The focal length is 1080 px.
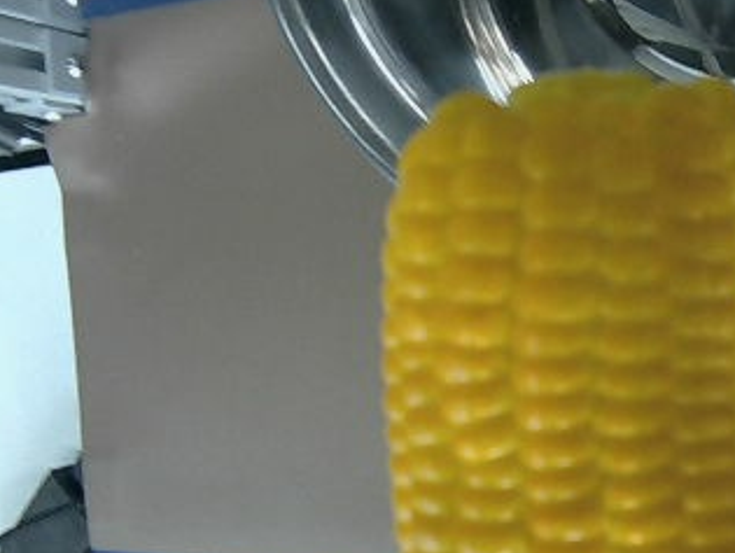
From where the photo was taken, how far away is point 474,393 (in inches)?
4.83

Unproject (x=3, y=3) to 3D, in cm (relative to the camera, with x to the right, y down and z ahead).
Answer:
(-15.6, -11.7, 50.2)

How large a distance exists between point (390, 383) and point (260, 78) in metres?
0.372

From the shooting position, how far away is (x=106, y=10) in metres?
0.542

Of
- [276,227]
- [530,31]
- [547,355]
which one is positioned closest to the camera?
[547,355]

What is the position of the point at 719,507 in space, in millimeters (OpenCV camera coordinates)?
(40, 27, 119)

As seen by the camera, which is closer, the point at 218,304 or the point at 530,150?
the point at 530,150

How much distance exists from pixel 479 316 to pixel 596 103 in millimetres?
29

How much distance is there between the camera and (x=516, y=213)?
0.399 feet

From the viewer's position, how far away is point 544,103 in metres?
0.128

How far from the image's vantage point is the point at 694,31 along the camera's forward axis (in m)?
0.338

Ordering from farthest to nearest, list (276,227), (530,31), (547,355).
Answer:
(276,227) → (530,31) → (547,355)

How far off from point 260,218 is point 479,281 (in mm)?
373

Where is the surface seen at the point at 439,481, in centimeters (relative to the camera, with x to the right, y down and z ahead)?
(0.8, 2.4, 12.6)

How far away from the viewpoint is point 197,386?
1.707ft

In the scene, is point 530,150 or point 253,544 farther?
point 253,544

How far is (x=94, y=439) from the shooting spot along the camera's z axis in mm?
563

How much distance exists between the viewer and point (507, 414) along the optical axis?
0.398 feet

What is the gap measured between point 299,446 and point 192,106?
6.38 inches

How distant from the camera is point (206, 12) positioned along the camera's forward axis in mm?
504

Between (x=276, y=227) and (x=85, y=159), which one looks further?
(x=85, y=159)

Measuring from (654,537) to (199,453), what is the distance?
1.390 feet

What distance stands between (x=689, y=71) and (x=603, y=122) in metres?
0.232
